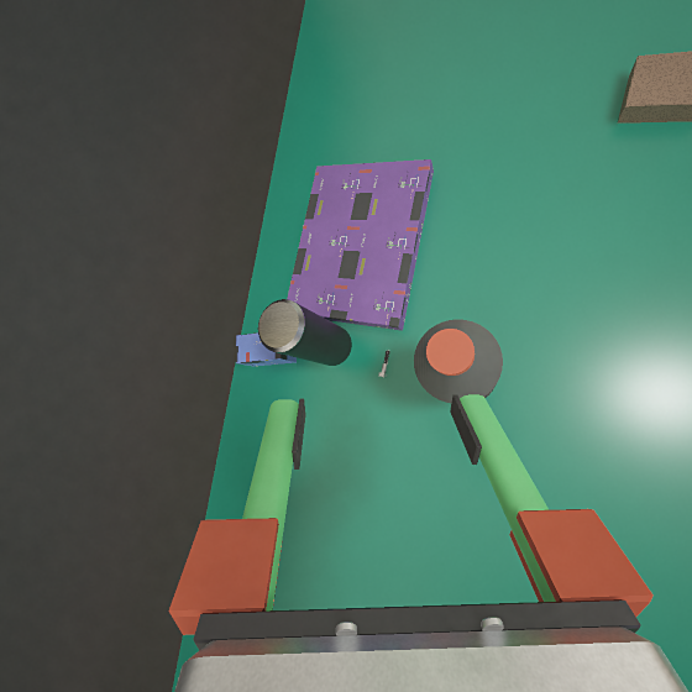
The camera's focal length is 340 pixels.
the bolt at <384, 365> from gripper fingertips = 25.6 cm
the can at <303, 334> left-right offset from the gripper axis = left: 5.2 cm
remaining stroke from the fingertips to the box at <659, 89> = 28.9 cm
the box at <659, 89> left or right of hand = right
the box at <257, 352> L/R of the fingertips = left
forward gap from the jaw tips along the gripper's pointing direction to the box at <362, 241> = 31.6 cm
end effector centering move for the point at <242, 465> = left: 15.4 cm; down: 28.0 cm
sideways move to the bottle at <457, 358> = right: 5.8 cm
